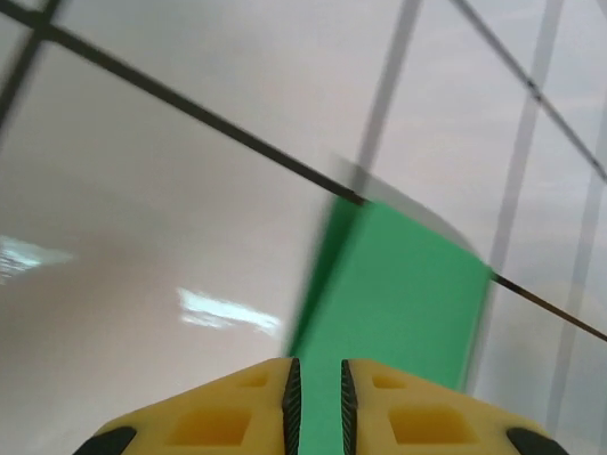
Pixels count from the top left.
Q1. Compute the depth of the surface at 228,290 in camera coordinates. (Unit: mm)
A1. Approx. 128 millimetres.

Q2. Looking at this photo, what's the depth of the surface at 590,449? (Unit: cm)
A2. Approx. 30.5 centimetres.

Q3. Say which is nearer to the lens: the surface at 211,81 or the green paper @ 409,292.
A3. The surface at 211,81.

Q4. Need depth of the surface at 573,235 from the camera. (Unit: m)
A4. Approx. 0.268 metres.

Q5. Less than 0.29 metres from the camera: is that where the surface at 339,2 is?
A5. Yep.

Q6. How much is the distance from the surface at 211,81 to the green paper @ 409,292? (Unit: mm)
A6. Approx. 106 millimetres.

